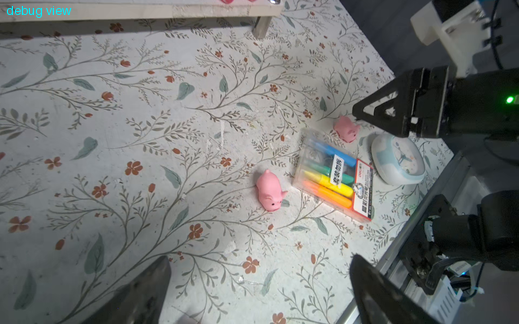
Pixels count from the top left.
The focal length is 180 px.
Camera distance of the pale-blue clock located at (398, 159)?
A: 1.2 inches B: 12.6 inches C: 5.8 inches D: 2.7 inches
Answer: B: 12.6 inches
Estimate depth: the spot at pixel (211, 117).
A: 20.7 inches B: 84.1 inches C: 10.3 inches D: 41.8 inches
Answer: C: 10.3 inches
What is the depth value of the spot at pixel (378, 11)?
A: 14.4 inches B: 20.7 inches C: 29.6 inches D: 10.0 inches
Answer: B: 20.7 inches
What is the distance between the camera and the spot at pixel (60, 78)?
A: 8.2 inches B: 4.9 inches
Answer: A: 8.2 inches
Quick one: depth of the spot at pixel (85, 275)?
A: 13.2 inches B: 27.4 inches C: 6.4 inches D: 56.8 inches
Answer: C: 6.4 inches
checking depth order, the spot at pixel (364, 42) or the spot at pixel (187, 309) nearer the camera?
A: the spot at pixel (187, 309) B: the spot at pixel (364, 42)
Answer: A: the spot at pixel (187, 309)
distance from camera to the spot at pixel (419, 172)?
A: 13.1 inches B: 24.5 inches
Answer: A: 13.1 inches
